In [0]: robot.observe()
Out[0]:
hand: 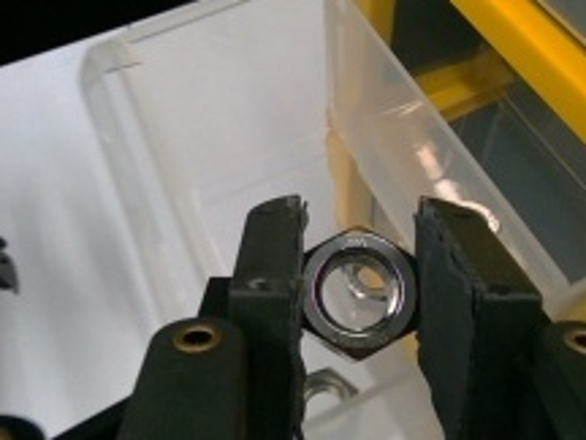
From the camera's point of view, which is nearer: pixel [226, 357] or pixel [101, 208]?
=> pixel [226, 357]
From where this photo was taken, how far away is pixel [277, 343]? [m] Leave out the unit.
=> 0.077
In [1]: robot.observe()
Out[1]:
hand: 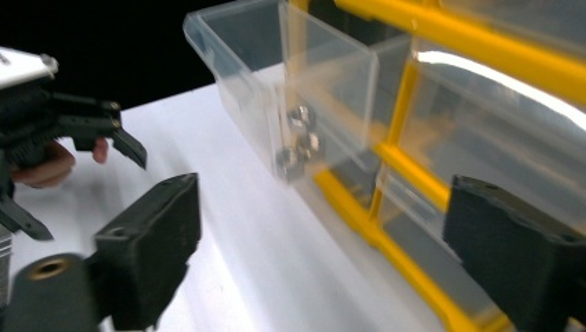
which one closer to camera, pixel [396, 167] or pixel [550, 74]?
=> pixel [550, 74]
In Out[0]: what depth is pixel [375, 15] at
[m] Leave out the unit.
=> 0.207
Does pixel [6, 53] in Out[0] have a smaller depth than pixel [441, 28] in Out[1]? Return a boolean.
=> false
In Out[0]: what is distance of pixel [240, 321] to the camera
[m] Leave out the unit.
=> 0.076
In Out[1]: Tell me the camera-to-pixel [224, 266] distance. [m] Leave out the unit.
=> 0.287
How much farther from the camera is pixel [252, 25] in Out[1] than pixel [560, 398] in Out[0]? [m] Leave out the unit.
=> 0.182
